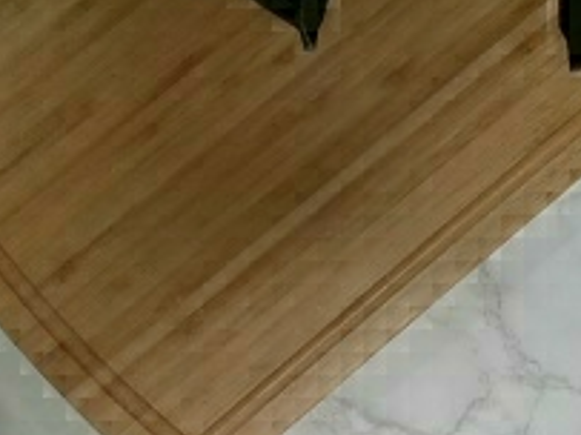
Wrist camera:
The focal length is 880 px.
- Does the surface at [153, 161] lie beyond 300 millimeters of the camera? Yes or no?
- Yes.
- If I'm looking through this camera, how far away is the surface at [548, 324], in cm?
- Approximately 42.7 centimeters.
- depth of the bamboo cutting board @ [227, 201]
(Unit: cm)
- Approximately 42.7 centimeters.
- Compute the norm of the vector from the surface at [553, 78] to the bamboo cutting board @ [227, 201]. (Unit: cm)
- Approximately 17.0 centimeters.
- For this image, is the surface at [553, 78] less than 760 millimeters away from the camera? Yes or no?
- Yes.
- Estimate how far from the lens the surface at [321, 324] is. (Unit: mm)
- Approximately 414 millimeters.
